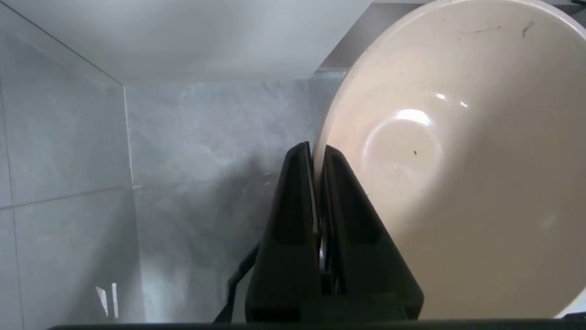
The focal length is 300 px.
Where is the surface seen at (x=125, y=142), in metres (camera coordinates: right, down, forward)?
(-0.385, -0.063, 0.688)

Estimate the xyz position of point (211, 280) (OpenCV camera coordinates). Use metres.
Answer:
(-0.208, 0.284, 0.763)

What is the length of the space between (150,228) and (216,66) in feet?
1.406

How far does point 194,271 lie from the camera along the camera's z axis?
751 millimetres

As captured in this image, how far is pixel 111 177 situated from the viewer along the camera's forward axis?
599 mm

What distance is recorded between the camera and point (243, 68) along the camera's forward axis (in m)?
0.581

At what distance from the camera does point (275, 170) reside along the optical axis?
0.790 metres

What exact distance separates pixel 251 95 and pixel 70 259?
1.685 feet

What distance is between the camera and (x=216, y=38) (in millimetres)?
424

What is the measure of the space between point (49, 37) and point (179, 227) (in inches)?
19.06

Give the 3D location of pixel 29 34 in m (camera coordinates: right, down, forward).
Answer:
(-0.313, -0.161, 0.353)

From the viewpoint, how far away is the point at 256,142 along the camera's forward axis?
2.541 feet

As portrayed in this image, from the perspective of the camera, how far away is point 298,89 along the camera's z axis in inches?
31.47

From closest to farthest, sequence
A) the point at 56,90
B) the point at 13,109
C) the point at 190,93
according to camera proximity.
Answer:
the point at 13,109 < the point at 56,90 < the point at 190,93

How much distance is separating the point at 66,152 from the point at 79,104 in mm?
95

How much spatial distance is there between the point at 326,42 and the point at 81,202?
1.549 feet

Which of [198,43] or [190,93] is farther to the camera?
[190,93]

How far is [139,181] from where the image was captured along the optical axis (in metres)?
0.714

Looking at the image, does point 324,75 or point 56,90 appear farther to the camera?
point 324,75

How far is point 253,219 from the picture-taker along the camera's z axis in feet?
2.546

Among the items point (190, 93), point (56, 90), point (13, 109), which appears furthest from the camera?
point (190, 93)

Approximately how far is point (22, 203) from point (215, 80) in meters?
0.407

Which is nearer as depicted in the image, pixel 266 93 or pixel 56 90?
pixel 56 90
